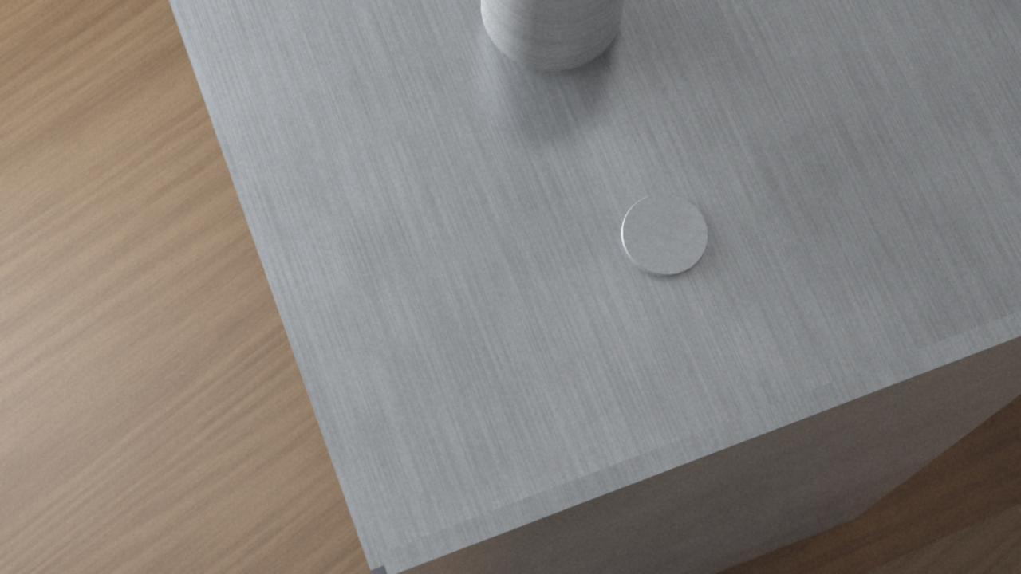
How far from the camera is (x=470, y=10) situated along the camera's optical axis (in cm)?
41.5

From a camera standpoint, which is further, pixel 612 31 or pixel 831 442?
pixel 831 442

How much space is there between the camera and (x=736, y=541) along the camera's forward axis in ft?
2.030

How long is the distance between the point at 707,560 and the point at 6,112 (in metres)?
0.427

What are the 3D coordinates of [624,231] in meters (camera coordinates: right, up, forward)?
(0.029, 0.014, 0.393)

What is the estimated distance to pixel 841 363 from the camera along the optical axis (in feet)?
1.265

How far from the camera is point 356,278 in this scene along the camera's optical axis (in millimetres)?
390

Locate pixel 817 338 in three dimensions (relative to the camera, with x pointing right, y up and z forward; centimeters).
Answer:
(7.7, -1.3, 38.7)

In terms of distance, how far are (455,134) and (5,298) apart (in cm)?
43.6

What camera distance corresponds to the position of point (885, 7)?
417 mm

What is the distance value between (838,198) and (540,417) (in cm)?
9.7

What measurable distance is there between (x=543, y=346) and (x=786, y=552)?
15.15 inches

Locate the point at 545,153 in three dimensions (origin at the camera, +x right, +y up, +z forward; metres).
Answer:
(0.009, 0.035, 0.402)

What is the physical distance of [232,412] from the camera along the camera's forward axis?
751mm

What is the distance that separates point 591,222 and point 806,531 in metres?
0.347

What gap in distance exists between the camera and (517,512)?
1.220 feet

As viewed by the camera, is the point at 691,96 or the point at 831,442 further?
the point at 831,442

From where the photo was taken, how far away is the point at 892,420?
0.449m

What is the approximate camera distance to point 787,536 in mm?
686

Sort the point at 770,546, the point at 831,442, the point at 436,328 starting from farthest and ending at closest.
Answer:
the point at 770,546 > the point at 831,442 > the point at 436,328

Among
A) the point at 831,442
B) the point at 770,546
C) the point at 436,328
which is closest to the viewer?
the point at 436,328

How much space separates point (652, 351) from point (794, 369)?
0.117ft
